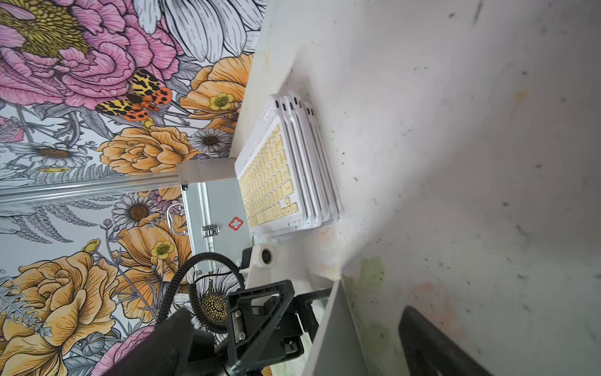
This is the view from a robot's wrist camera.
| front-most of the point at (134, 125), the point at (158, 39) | point at (158, 39) |
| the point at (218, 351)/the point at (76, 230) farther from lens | point at (76, 230) |
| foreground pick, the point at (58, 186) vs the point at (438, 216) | point at (438, 216) |
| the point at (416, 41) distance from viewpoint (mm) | 149 |
